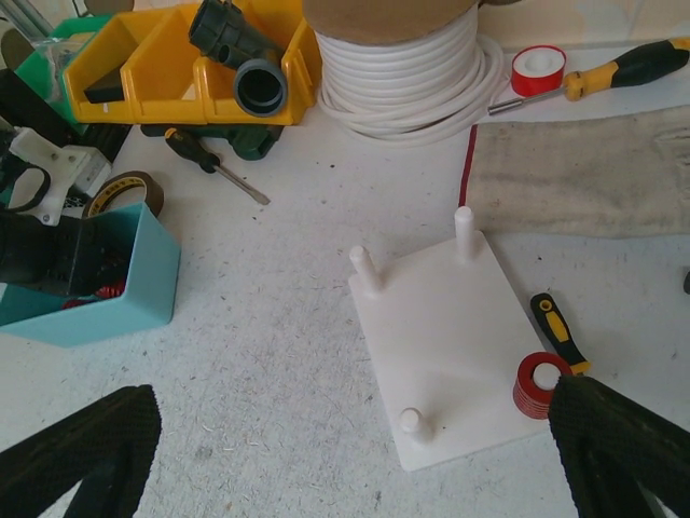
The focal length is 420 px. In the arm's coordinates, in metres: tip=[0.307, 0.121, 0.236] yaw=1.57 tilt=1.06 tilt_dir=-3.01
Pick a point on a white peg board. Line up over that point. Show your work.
White peg board: at (447, 324)
Going straight down, the gripper lands at: (429, 486)
Offset right in the picture ≈ 0.027 m
Offset up in the picture ≈ 0.109 m
Picture right, in the arm's axes = (cos(yaw), sin(yaw)) = (cos(1.57), sin(1.57)) = (0.001, 1.000)
Picture up, in the arm's axes = (-sin(yaw), cos(yaw)) = (-1.000, 0.001)
Move = offset right × picture right + offset up × picture up = 0.027 × (0.001, 1.000) + 0.109 × (-1.000, 0.001) = (-0.109, 0.027) m
New position = tip + move = (0.307, 0.121) + (-0.109, 0.027) = (0.198, 0.148) m
Length of the move = √((-0.109)² + 0.027²) = 0.112 m
Lined up already (within 0.02 m)? 0.112 ≥ 0.02, so no
